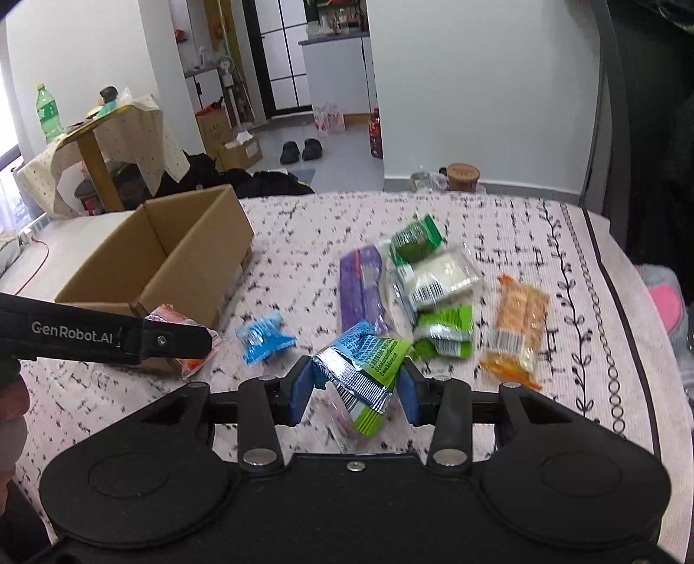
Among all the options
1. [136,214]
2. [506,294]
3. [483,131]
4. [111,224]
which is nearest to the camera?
[506,294]

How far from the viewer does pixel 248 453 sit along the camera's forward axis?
0.057 meters

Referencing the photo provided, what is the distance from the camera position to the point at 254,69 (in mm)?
2560

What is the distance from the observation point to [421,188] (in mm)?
1194

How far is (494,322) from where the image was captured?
23.8cm

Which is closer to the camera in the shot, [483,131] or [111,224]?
[111,224]

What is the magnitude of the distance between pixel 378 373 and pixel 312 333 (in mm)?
166

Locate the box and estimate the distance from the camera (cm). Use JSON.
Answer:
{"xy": [174, 256], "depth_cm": 24.3}

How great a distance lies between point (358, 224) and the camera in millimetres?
398

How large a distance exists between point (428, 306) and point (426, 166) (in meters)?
1.210

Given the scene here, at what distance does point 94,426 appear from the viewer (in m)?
0.215

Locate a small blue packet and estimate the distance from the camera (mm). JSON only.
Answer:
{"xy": [263, 339], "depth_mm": 255}

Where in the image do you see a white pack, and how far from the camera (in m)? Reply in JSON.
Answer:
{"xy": [438, 278], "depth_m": 0.268}

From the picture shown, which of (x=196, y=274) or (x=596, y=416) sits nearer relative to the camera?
(x=596, y=416)

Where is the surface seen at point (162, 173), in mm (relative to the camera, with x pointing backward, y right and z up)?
(-1169, -848, 492)

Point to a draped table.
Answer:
(100, 143)

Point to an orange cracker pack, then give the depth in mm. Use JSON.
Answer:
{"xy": [516, 326], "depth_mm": 220}

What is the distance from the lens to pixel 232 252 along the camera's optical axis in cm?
33.3

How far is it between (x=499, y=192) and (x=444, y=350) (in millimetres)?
1263

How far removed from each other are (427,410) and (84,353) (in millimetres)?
116

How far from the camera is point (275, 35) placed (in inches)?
91.41

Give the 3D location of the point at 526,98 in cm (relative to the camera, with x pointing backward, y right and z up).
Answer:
(-97.9, 66.2, 73.2)

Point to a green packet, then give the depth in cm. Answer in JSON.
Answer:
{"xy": [414, 239], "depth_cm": 31.1}
